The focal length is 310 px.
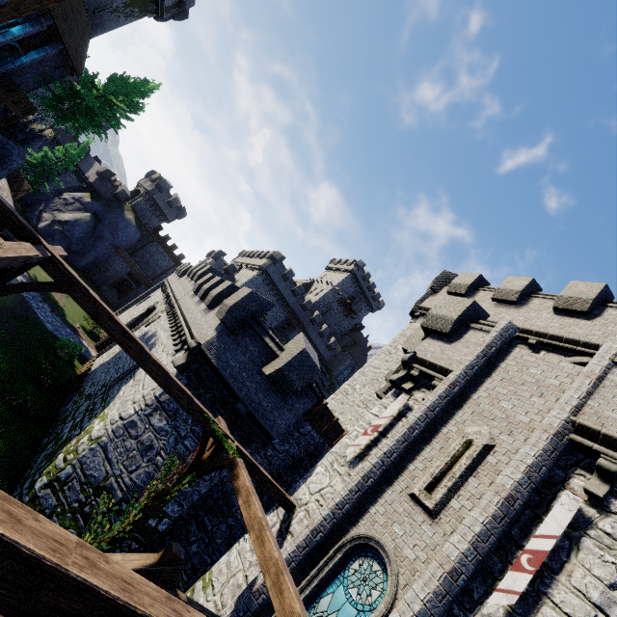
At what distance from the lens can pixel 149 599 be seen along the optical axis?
219 cm

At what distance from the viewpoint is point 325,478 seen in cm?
1006

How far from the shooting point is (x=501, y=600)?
5781 mm

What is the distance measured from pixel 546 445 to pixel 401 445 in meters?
3.51

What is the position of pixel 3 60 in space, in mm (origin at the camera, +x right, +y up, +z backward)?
(-22687, 18458, -22938)

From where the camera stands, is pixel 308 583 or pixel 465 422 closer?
pixel 308 583

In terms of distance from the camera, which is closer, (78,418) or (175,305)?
(78,418)

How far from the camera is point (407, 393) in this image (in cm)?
1116

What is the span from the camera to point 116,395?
14469 mm

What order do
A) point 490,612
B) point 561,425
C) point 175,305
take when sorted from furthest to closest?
point 175,305 → point 561,425 → point 490,612

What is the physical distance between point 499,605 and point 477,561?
0.70m

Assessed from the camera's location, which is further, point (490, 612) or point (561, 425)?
point (561, 425)

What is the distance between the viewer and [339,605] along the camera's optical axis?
24.0 ft

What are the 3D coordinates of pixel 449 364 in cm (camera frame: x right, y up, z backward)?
(485, -194, -1060)

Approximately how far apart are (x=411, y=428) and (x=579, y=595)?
4453mm

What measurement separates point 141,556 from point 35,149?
65751mm

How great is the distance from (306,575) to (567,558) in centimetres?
585

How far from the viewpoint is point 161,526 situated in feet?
38.4

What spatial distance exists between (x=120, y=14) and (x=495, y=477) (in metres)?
46.1

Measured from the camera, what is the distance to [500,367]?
10.0 meters

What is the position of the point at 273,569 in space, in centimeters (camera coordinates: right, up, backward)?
(-57, -419, -496)

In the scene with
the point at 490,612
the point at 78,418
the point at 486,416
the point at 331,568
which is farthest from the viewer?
the point at 78,418

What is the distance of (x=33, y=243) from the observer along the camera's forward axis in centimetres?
587
